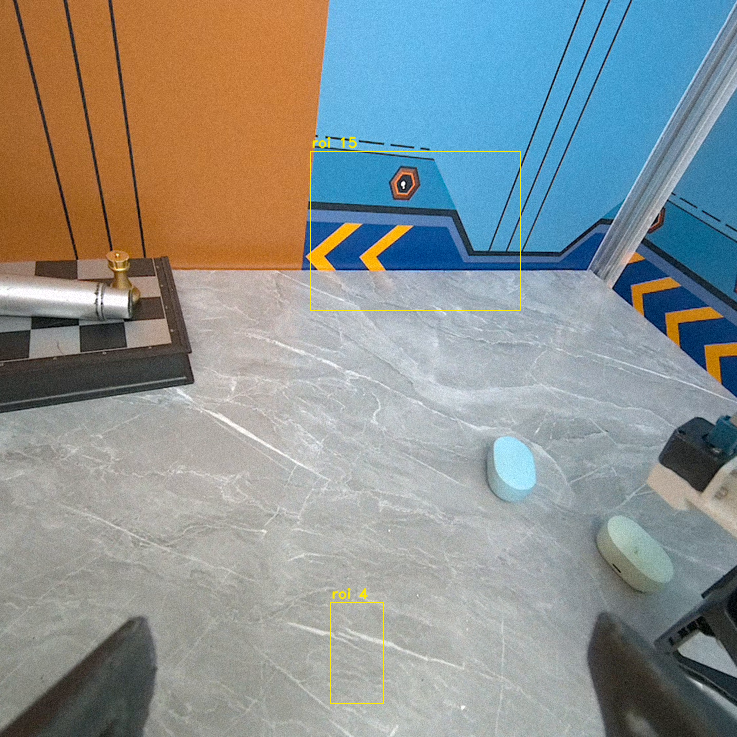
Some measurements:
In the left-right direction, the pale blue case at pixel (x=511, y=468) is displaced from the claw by 126 mm to the right.
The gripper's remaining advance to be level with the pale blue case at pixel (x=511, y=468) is 271 mm.
